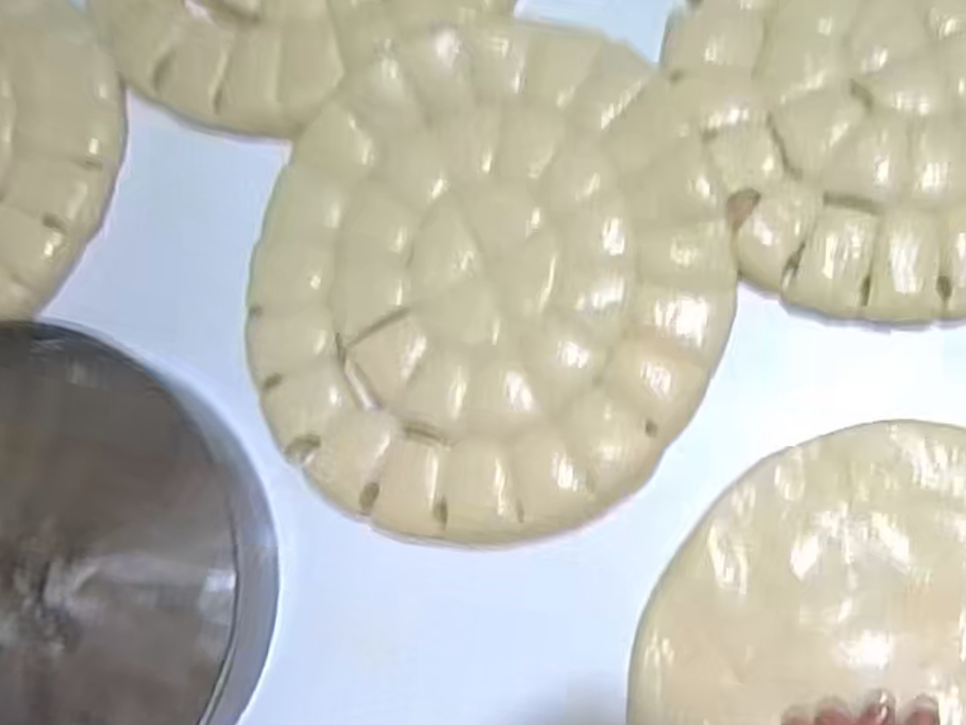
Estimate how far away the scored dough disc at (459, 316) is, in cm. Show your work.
Endpoints: (492, 22), (489, 545)
Physical size ≈ 31.5 cm
Size in the image = √((492 - 489)² + (545 - 22)²) = 523 px
Focal length ≈ 950 px
Depth = focal length · physical size / size in the image = 950 · 31.5 / 523 = 57.2 cm
